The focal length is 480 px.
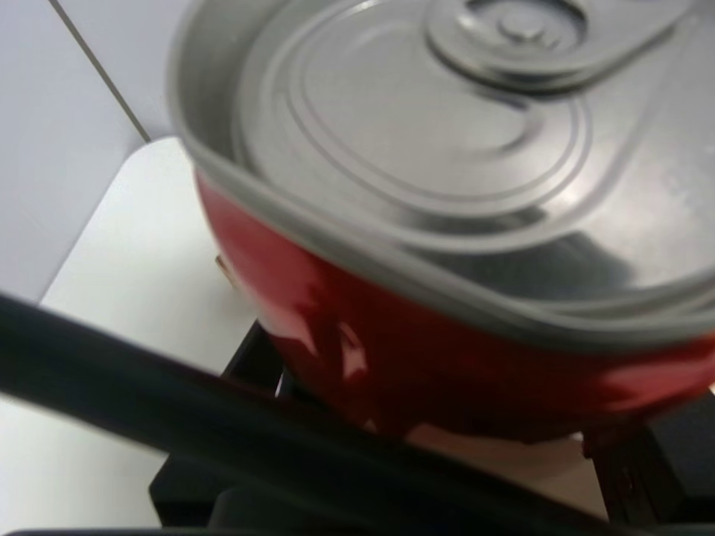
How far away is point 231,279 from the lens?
26.6 centimetres

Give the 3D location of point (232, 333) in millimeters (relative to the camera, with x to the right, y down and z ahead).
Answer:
(-62, 33, 249)

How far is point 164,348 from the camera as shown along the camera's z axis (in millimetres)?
251

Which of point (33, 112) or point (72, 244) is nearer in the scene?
point (33, 112)

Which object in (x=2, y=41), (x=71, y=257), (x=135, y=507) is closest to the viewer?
(x=135, y=507)

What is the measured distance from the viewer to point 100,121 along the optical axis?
1.022ft

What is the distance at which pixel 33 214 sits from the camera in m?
0.270

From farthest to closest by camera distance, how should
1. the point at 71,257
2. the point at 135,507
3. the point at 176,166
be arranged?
the point at 176,166 > the point at 71,257 > the point at 135,507

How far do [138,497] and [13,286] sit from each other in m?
0.133

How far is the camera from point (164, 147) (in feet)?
1.101

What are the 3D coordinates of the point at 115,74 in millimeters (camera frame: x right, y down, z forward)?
(-150, -121, 310)

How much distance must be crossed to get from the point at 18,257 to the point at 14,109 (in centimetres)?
7.6

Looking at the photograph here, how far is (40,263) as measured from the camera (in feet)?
0.910

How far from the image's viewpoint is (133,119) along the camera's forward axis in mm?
336

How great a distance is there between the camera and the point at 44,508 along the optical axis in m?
0.216

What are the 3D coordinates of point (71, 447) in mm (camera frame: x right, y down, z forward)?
(-130, 82, 230)

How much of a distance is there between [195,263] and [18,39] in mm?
142

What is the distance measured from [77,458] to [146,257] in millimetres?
109

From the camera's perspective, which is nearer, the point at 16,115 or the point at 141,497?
the point at 141,497

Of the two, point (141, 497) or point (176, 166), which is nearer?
point (141, 497)

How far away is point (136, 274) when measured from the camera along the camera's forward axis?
28.0 cm

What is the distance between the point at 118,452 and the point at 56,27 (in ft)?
0.754
